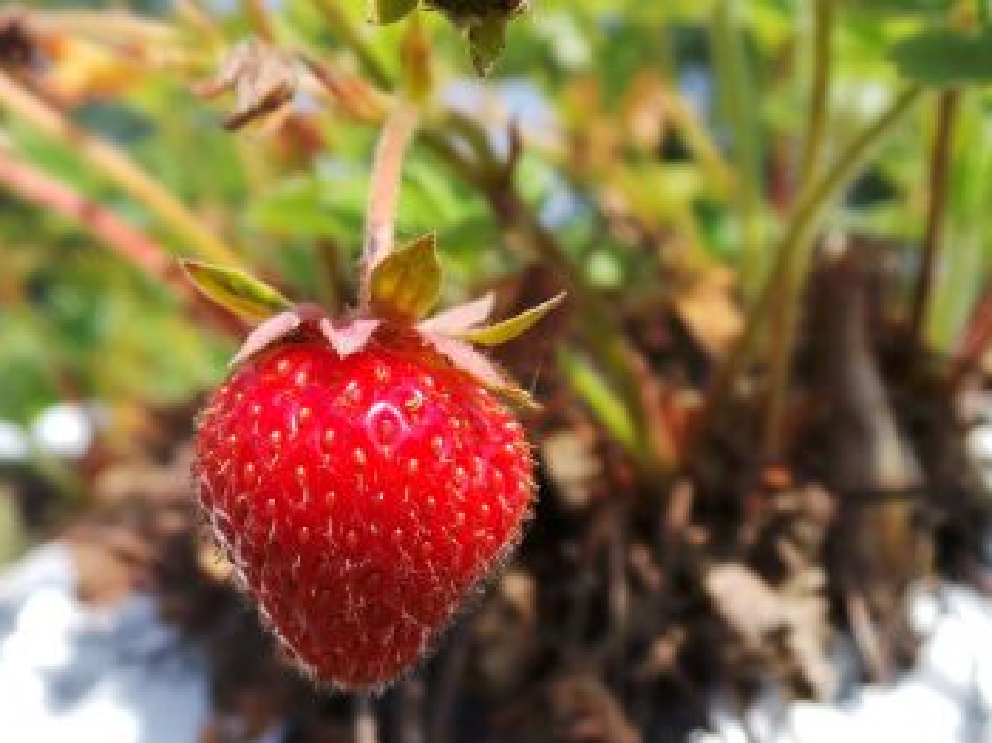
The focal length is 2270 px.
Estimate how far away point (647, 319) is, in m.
0.292
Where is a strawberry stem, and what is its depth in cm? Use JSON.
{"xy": [100, 228], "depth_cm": 32.3}
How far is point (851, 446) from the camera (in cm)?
26.9
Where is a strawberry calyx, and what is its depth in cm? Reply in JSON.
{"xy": [378, 313], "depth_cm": 20.6}
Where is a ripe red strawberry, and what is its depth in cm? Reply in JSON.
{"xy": [361, 494], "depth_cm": 20.2}
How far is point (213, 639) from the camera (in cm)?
28.5
